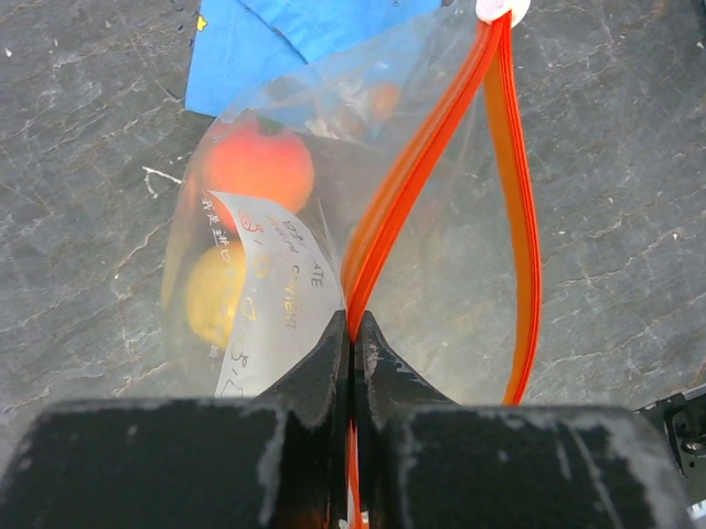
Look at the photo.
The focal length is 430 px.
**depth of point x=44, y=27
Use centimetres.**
Close to 31.5 centimetres.

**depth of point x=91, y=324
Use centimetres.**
Close to 32.8 centimetres.

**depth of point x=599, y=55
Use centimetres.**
Close to 39.3 centimetres.

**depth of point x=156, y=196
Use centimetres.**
Close to 33.2 centimetres.

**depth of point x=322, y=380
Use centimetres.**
Close to 8.7 centimetres.

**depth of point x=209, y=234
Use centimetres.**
Close to 32.5 centimetres.

